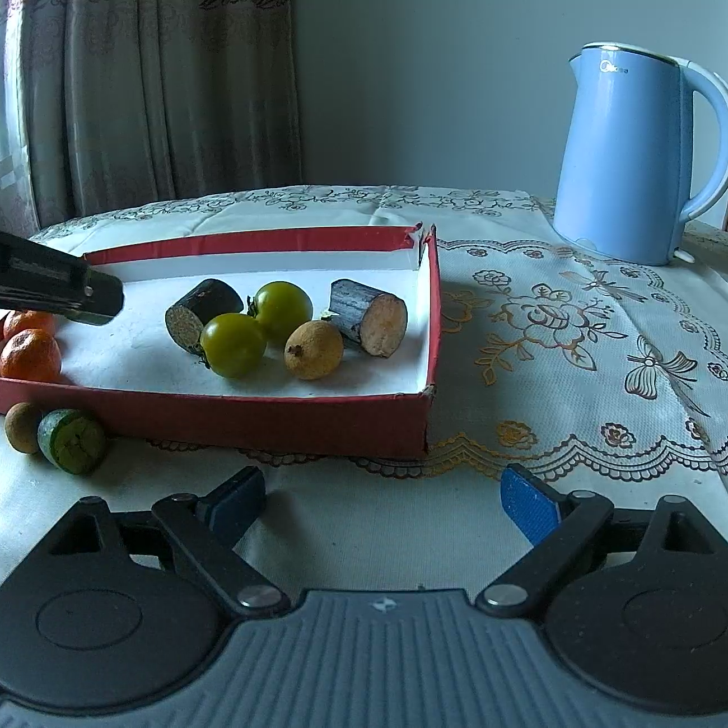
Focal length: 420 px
Which is nearer in depth, the blue kettle @ x=625, y=203 or the small brown fruit @ x=313, y=350? the small brown fruit
Quick one: is the small brown fruit @ x=313, y=350 under 1 centimetre wide? no
How far away does the round green fruit @ x=233, y=340 sit from the point where this was shot? approximately 19.5 centimetres
How far do you reckon the blue kettle @ x=625, y=203 is from the small brown fruit @ x=313, y=350? approximately 34.2 centimetres
